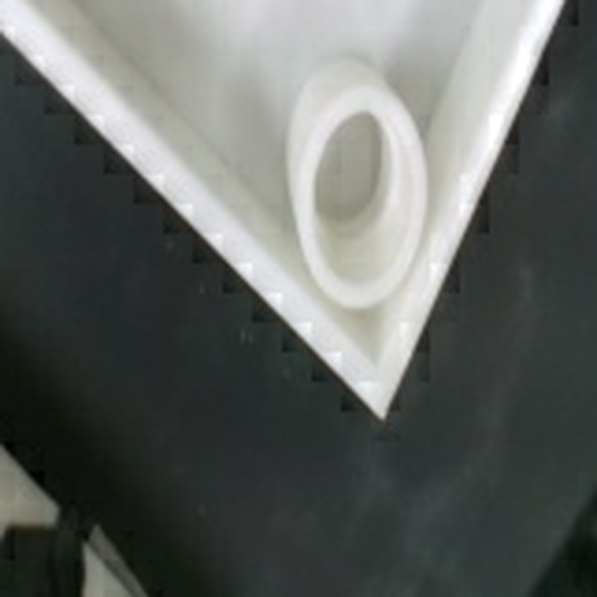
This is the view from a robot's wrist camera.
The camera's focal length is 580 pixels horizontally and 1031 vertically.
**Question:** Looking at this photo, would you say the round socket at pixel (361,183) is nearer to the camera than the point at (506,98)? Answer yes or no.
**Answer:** No.

